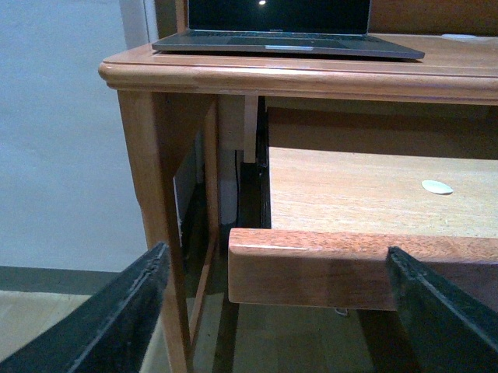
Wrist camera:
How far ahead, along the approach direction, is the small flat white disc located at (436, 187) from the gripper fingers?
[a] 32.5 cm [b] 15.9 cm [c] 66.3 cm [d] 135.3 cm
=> b
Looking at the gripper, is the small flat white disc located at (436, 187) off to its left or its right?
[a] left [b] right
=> b
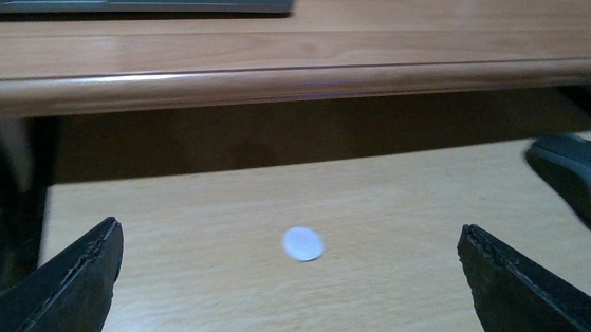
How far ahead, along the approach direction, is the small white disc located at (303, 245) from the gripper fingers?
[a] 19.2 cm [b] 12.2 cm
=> b
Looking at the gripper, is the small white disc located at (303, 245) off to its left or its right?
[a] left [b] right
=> b
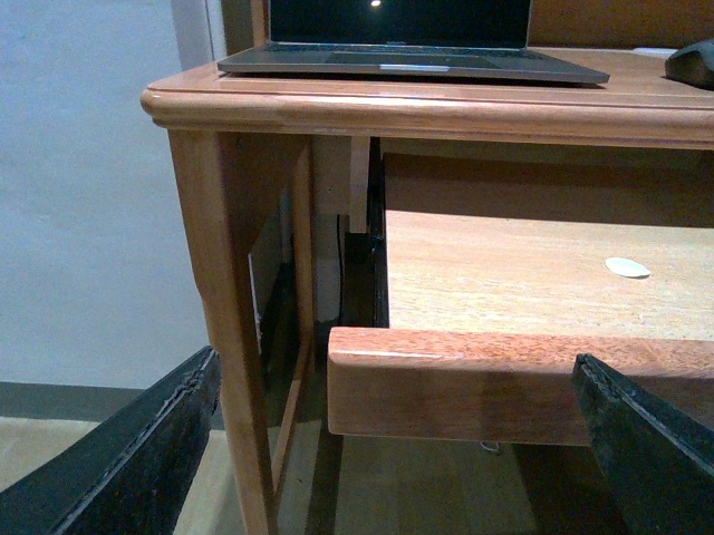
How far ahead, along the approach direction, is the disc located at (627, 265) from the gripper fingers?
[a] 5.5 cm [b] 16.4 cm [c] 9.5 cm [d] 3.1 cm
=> b
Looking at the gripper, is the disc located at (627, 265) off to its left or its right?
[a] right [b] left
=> a
